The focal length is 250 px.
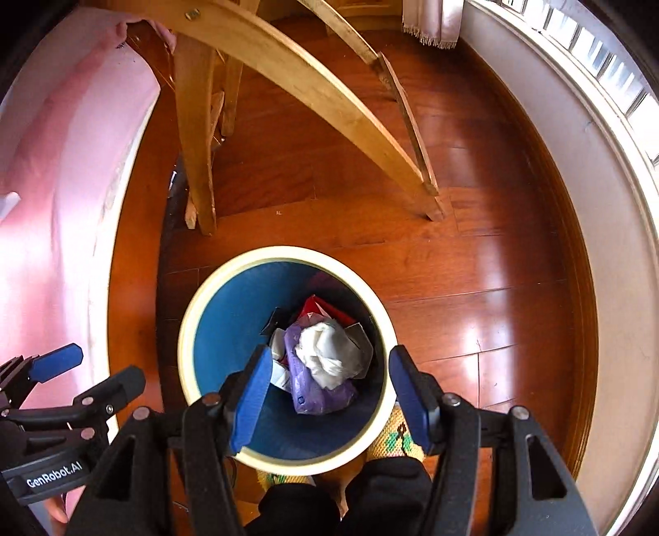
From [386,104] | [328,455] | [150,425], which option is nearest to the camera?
[150,425]

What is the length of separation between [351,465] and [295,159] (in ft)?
2.284

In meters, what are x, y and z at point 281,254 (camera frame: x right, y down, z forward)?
(-0.050, -0.030, 0.253)

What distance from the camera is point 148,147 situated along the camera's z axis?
0.333 m

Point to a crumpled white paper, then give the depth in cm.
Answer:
[330, 355], 32.4 cm

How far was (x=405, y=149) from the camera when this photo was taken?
513 mm

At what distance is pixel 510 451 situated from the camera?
0.049 m

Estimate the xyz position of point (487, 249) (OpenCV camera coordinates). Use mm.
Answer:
(328, -71, 452)

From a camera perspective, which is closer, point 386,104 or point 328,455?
point 328,455

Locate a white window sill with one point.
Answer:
(629, 155)

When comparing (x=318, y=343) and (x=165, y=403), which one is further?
(x=165, y=403)

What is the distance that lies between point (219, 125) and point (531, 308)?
0.928 m

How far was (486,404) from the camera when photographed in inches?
15.71

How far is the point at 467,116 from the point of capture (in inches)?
20.24

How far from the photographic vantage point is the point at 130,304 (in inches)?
12.34

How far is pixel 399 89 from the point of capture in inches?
14.47

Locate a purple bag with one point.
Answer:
(309, 392)

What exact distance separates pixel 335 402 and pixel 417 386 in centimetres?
28.4

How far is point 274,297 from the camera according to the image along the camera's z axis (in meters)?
0.366

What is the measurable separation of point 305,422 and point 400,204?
1.439 feet
